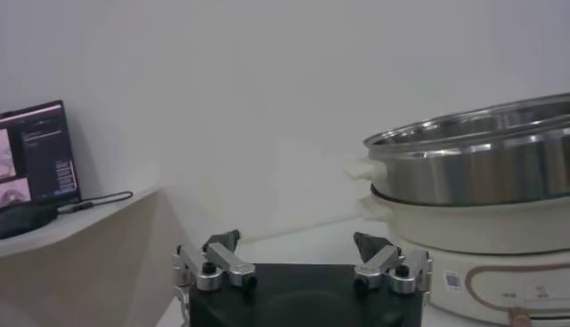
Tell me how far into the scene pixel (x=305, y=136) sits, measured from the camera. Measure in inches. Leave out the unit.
28.8
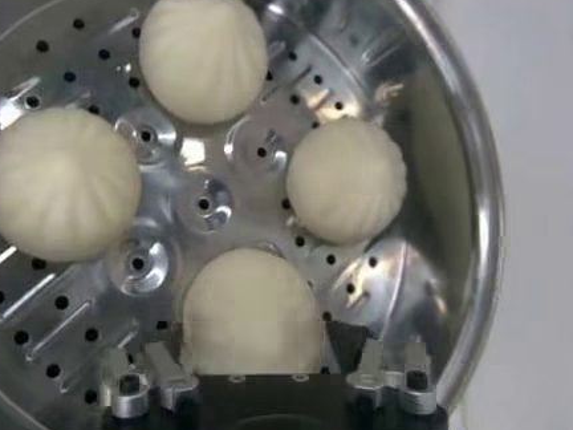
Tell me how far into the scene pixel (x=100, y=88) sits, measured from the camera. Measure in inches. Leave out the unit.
9.6
